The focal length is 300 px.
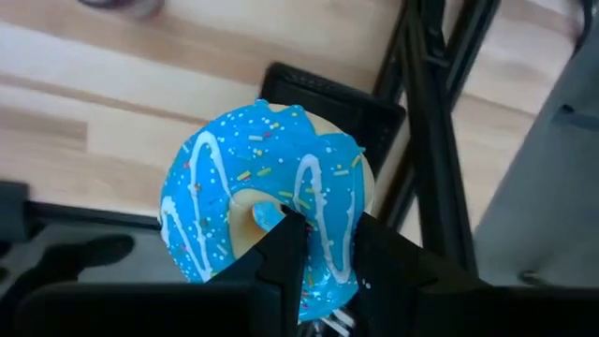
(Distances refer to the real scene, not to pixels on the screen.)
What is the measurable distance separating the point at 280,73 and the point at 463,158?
0.231 meters

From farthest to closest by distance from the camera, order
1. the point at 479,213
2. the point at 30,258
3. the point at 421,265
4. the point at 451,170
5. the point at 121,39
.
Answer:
1. the point at 479,213
2. the point at 30,258
3. the point at 121,39
4. the point at 451,170
5. the point at 421,265

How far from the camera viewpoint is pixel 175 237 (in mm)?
107

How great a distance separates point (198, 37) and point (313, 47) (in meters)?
0.092

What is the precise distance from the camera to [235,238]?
0.108 m

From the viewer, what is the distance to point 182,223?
0.344 feet

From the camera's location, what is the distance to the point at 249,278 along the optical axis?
0.200ft

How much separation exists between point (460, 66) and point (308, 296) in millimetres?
255

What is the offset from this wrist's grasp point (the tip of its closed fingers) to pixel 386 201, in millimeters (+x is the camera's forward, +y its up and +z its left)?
(209, -15, -80)

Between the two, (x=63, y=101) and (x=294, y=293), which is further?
(x=63, y=101)

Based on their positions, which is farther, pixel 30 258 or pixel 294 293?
pixel 30 258

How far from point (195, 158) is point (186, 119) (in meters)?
0.175

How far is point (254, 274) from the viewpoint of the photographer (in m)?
0.062

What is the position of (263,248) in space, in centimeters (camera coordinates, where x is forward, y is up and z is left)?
(7.4, -1.9, 0.9)

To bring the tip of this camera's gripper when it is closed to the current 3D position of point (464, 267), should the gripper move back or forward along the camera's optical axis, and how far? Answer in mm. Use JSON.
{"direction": "forward", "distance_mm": 49}

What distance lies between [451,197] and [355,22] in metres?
0.166

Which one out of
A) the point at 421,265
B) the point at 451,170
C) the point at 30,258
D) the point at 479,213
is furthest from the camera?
the point at 479,213

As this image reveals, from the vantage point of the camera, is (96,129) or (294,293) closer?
(294,293)

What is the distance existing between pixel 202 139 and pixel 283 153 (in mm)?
27

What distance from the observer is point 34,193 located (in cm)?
25.8

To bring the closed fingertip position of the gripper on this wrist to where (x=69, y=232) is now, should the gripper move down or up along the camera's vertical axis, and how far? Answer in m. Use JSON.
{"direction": "down", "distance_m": 0.040}

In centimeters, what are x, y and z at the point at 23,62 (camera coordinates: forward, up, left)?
(22.0, 7.9, 20.2)

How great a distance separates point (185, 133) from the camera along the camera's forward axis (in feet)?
0.864

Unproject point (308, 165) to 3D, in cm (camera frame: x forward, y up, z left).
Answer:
(9.5, 0.1, -0.3)

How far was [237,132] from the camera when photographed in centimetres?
9.8

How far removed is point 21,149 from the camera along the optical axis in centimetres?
24.3

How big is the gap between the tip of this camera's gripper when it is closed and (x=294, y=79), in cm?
14.0
